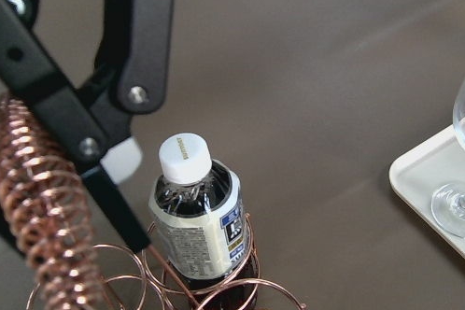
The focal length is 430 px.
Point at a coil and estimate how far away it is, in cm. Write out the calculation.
Position in the image: (41, 193)
Endpoints: (3, 95), (83, 305)
Span in pixels = sqrt((83 - 3)^2 + (305 - 95)^2) = 225 px
Actual span: about 6.9 cm
Depth = focal length * actual span / span in pixels = 430 * 6.9 / 225 = 13.2 cm
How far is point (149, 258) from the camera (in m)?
0.454
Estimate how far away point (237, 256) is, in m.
0.314
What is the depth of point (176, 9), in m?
0.779
